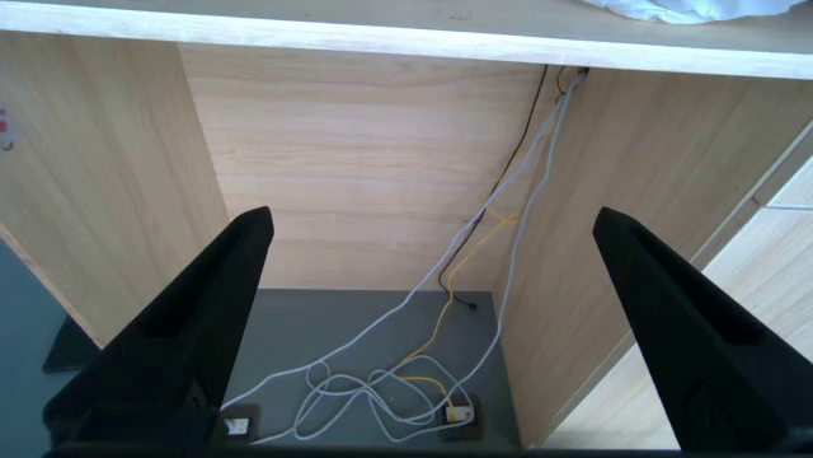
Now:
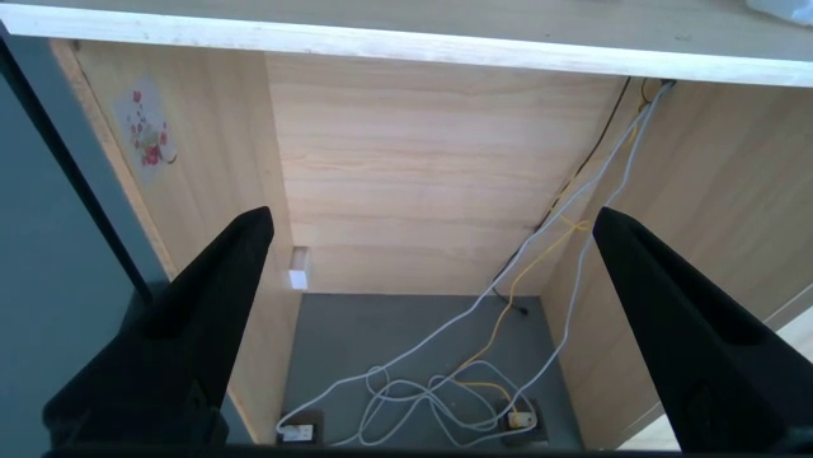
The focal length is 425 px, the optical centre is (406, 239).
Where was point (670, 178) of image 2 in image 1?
[583, 170]
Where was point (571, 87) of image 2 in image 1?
[489, 79]
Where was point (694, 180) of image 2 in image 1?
[600, 170]
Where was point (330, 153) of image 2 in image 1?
[258, 146]
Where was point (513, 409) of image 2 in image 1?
[449, 402]
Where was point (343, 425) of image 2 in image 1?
[279, 419]
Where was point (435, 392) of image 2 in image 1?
[373, 386]
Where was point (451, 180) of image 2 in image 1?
[383, 173]
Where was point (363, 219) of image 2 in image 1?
[301, 213]
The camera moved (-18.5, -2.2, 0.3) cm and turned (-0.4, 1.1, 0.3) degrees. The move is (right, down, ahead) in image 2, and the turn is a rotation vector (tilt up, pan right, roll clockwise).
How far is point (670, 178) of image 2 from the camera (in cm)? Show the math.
In image 1: (583, 170)
Lens distortion: small
Without the rotation = (583, 170) rotated by (0.4, -1.1, -0.3) degrees = (573, 167)
Shift in x = 573 − 670 = -97 px
Pixels from centre = 573 − 406 = 167 px
Depth = (focal length × move right − pixels from centre × move ahead) ÷ shift = (425 × (-18.5) − 167 × 0.3) ÷ (-97) = (-7862.5 − 50.1) ÷ (-97) = -7912.6 ÷ (-97) = 81.6 cm
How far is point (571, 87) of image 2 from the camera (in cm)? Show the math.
In image 1: (489, 79)
Lens distortion: small
Without the rotation = (489, 79) rotated by (0.4, -1.1, -0.3) degrees = (480, 76)
Shift in x = 480 − 571 = -91 px
Pixels from centre = 480 − 406 = 74 px
Depth = (focal length × move right − pixels from centre × move ahead) ÷ shift = (425 × (-18.5) − 74 × 0.3) ÷ (-91) = (-7862.5 − 22.2) ÷ (-91) = -7884.7 ÷ (-91) = 86.6 cm
